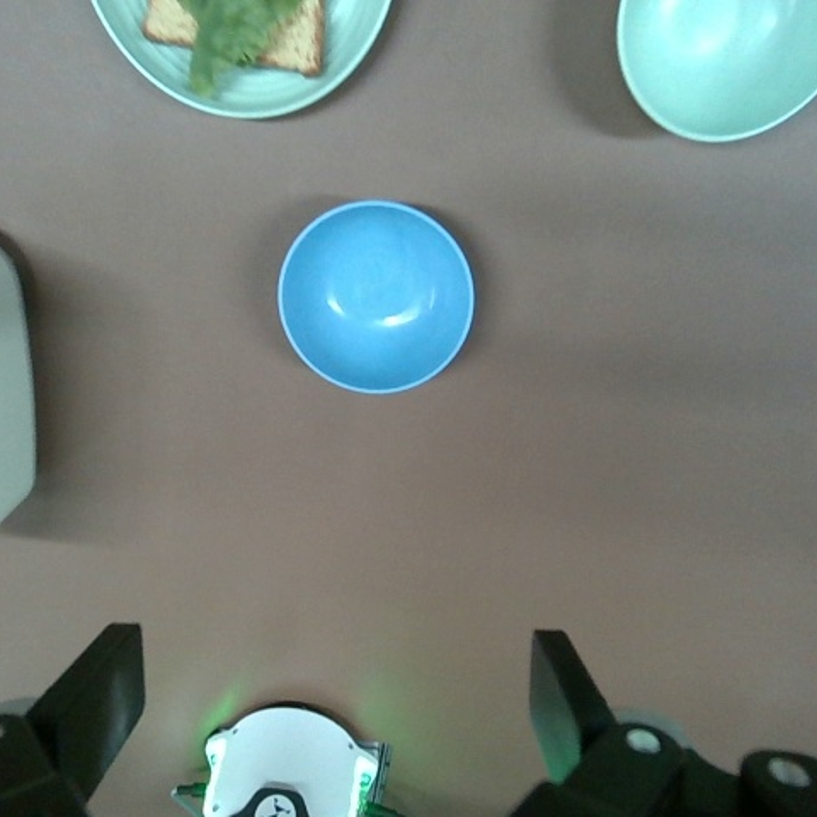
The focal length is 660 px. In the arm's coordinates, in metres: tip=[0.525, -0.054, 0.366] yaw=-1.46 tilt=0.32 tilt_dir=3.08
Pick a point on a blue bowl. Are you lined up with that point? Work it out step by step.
Blue bowl: pixel (377, 281)
Going straight down, the gripper lands at: (392, 309)
Offset right in the image: about -0.011 m
Offset up in the image: about 0.020 m
Image right, in the arm's axes = (cos(yaw), sin(yaw)) = (cos(-1.46), sin(-1.46)) = (0.111, -0.994)
Image up, in the arm's axes = (-sin(yaw), cos(yaw)) = (0.994, 0.111)
Move = offset right * image right + offset up * image up = -0.011 * (0.111, -0.994) + 0.020 * (0.994, 0.111) = (0.019, 0.013) m
Target = tip + move = (0.525, -0.054) + (0.019, 0.013) = (0.544, -0.041) m
Length of the move = sqrt(0.019^2 + 0.013^2) = 0.023 m
Lined up (within 0.02 m)? 0.023 >= 0.02, so no
